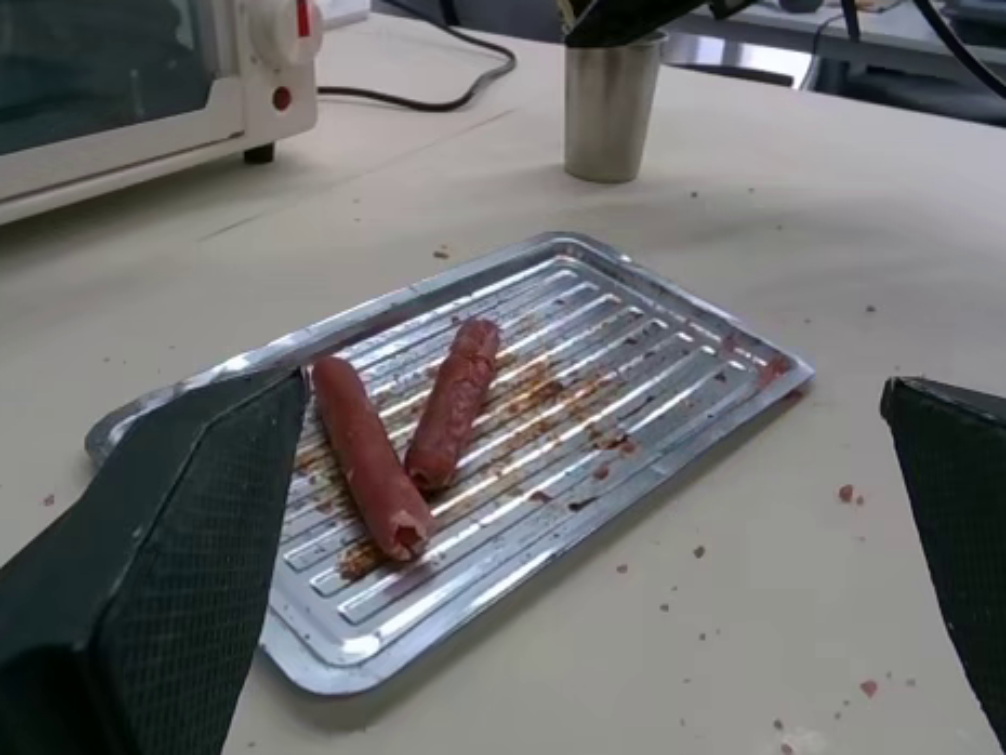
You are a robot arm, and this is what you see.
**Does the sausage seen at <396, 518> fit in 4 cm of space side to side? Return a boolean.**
True

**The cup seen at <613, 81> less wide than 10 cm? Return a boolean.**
True

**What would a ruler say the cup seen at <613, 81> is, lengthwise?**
Tip to tip, the cup seen at <613, 81> measures about 8.0 cm.

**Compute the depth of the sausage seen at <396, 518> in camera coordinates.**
The distance between the camera and the sausage seen at <396, 518> comes out to 23.4 cm.

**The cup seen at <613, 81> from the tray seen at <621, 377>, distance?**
The 3D distance between the cup seen at <613, 81> and the tray seen at <621, 377> comes to 22.5 cm.

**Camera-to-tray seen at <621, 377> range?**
From the viewpoint of this photo, the tray seen at <621, 377> is 31.9 cm away.

